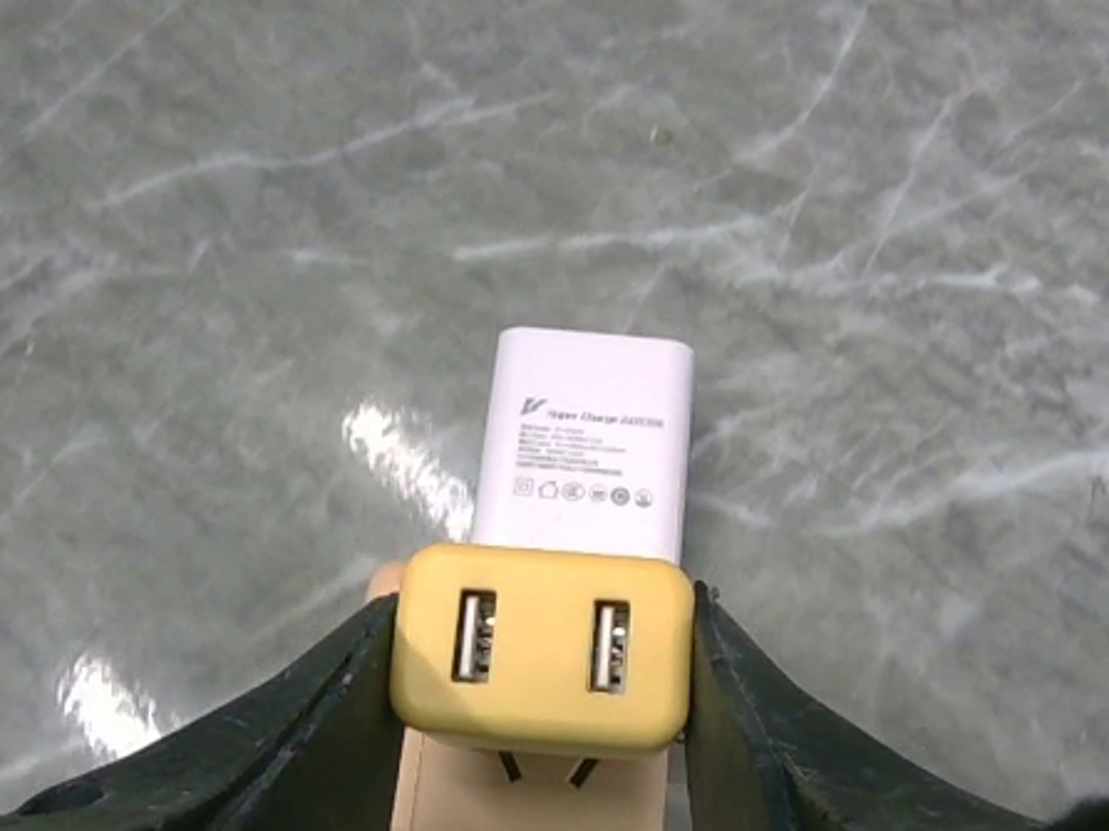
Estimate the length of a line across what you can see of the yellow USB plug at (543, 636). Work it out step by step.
Actual span ≈ 2.7 cm
Edge pixels: (534, 752), (551, 552)
Span in pixels = √((551 − 534)² + (752 − 552)²) = 201 px
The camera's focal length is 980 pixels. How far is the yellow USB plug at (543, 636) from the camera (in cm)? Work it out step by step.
Depth = focal length × actual span / span in pixels = 980 × 2.7 / 201 = 13.2 cm
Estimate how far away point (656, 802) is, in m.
0.181
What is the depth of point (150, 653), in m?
0.234
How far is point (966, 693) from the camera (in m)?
0.226
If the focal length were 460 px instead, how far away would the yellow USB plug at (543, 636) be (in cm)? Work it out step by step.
Depth = focal length × actual span / span in pixels = 460 × 2.7 / 201 = 6.2 cm
